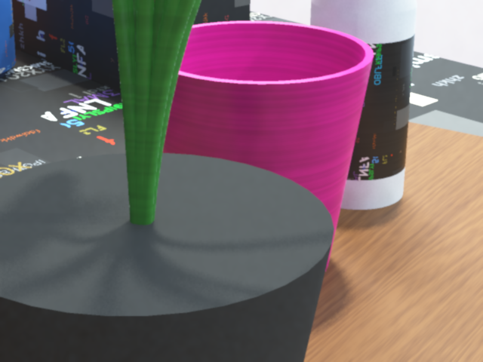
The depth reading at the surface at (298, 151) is 17 in.
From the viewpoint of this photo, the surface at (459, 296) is 18 in away.
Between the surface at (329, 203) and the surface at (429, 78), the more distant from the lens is the surface at (429, 78).
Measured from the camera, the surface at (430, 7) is 119 in away.
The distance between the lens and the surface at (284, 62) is 19 in.
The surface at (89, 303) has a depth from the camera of 10 in.
